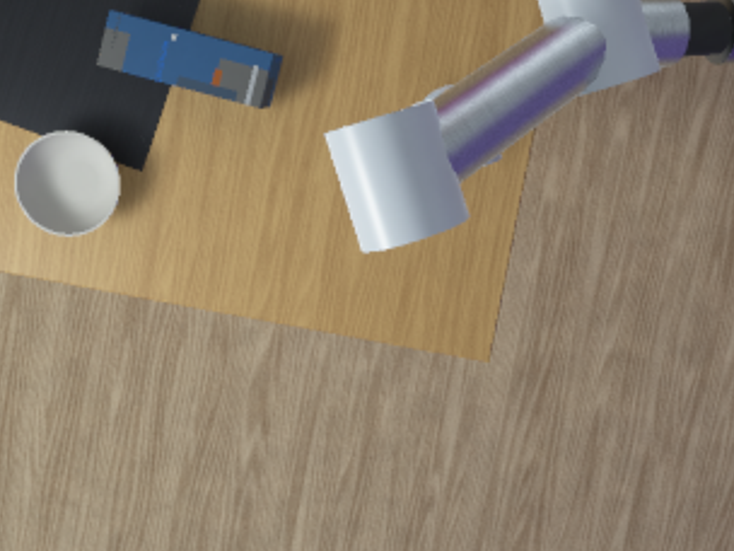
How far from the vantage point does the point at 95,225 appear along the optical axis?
51.52 inches

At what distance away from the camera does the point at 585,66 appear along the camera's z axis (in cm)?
80.4

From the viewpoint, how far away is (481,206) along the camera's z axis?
4.283 feet

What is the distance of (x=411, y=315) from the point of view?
1.34 metres

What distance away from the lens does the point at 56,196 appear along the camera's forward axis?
134.3cm

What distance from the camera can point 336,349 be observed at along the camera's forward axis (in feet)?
7.44

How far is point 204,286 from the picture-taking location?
135.3 cm

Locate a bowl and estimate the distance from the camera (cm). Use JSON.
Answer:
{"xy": [66, 182], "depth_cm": 133.9}

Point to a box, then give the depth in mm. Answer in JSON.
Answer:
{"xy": [189, 59], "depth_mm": 1234}

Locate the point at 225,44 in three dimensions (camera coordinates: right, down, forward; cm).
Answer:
(-16.5, -27.0, 122.7)

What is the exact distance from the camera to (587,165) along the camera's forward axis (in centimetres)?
215.3

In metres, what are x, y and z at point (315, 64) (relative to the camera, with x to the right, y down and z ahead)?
(-0.064, -0.262, 1.292)
